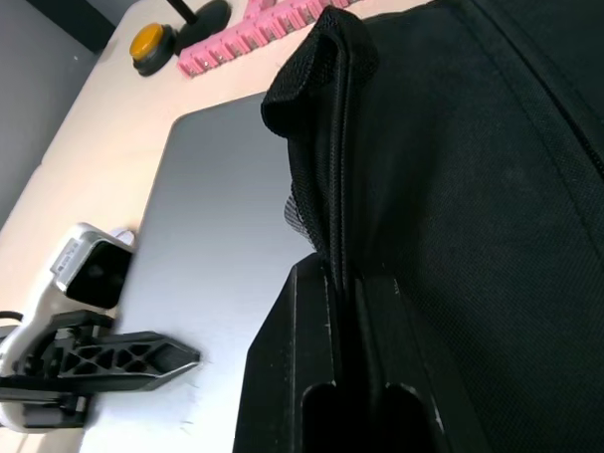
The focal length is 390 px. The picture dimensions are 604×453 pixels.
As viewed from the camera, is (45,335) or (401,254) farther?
(45,335)

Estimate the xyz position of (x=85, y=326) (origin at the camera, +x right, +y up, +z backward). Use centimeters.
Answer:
(-12.1, -5.6, -21.4)

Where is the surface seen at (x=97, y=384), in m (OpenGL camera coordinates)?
(-0.099, -0.076, -0.184)

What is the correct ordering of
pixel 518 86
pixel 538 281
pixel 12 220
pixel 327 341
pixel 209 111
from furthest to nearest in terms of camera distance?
pixel 12 220 → pixel 209 111 → pixel 518 86 → pixel 538 281 → pixel 327 341

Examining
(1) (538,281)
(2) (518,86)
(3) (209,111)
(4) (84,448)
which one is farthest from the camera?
(3) (209,111)

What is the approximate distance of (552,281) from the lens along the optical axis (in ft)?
0.335

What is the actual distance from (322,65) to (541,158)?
3.10 inches

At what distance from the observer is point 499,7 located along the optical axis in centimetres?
17.1

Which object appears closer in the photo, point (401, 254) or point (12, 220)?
point (401, 254)

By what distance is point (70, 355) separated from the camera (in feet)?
0.633

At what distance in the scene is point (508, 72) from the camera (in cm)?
15.2

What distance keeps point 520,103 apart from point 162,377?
186 mm

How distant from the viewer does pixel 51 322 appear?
8.66 inches

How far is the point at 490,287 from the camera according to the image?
105 millimetres

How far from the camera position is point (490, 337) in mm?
98

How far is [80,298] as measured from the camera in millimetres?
238

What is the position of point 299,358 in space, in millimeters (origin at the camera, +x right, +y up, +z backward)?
(-1, -21, -62)

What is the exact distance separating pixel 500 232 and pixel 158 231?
0.196 meters

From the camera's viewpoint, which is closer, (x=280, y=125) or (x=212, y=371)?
(x=280, y=125)

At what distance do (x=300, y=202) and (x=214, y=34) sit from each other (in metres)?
0.482

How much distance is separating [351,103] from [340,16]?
23 millimetres

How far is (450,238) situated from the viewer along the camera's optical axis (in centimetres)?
11.5

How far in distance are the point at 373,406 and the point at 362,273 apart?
0.027 metres
